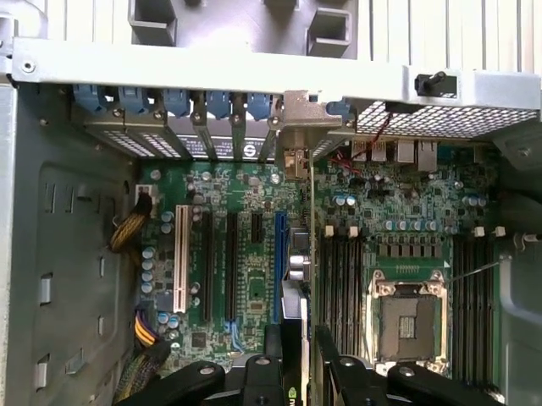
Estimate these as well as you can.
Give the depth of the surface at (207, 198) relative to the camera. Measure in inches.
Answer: 11.2in.
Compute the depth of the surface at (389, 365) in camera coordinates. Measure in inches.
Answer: 11.4in.
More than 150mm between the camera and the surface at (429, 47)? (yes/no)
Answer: Yes.
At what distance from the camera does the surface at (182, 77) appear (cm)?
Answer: 13.4cm.
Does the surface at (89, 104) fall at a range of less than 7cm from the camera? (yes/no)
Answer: No.
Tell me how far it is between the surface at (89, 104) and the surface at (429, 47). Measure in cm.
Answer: 32.7cm.
